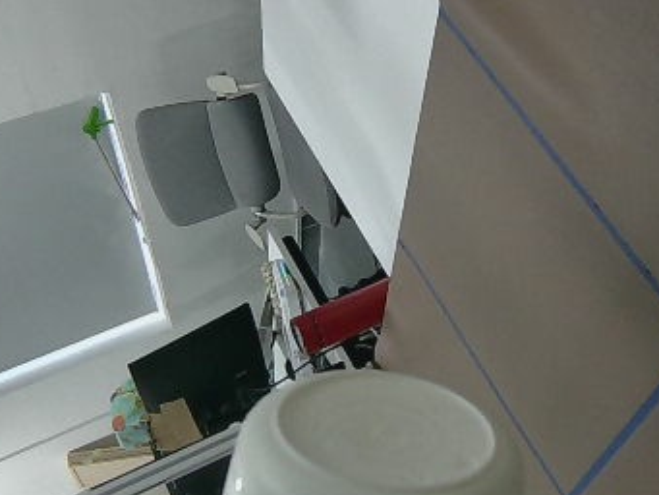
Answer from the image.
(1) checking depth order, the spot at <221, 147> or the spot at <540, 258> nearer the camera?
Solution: The spot at <540, 258>.
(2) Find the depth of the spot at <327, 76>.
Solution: Roughly 1.53 m.
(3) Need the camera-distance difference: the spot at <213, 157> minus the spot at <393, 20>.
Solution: Roughly 2.00 m.
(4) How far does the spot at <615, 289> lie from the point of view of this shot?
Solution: Roughly 0.75 m.
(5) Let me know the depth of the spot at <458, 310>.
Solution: Roughly 1.09 m.
